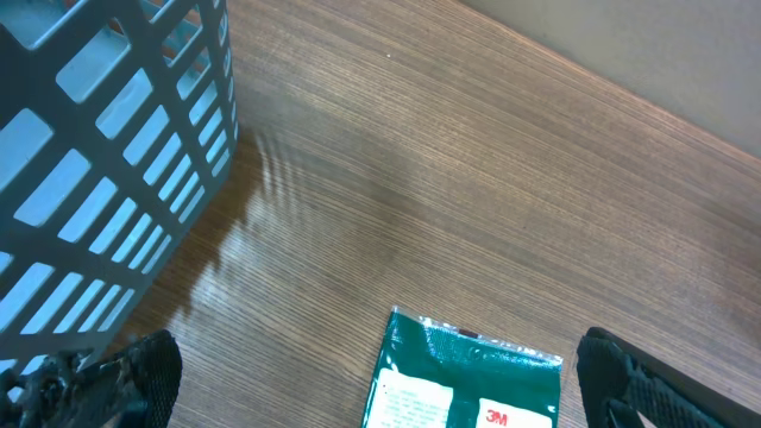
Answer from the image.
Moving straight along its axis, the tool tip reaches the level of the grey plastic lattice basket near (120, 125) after 7.3 cm.
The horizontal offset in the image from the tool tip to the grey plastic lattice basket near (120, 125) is 9.8 cm left.
